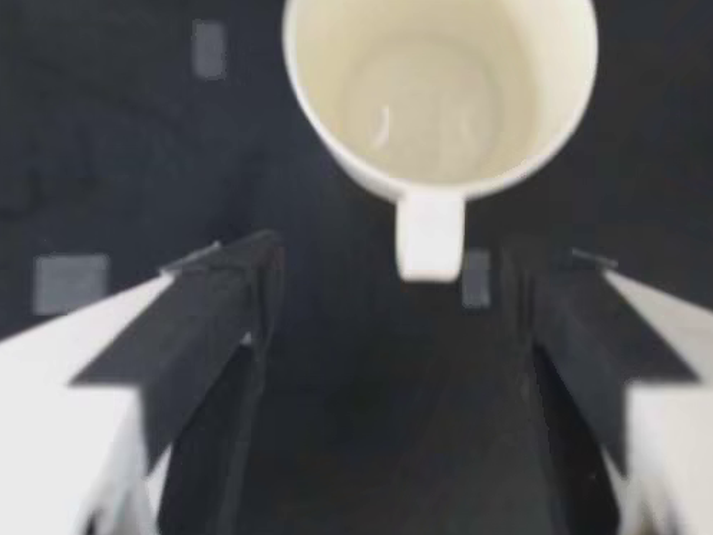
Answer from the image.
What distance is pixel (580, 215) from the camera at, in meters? 0.312 m
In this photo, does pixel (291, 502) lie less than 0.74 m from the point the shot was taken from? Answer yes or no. Yes
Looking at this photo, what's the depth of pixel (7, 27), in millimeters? 315 mm
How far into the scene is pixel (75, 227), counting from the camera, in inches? 12.2 in
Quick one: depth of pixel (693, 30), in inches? 12.5 in
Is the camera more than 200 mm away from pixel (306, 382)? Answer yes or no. Yes
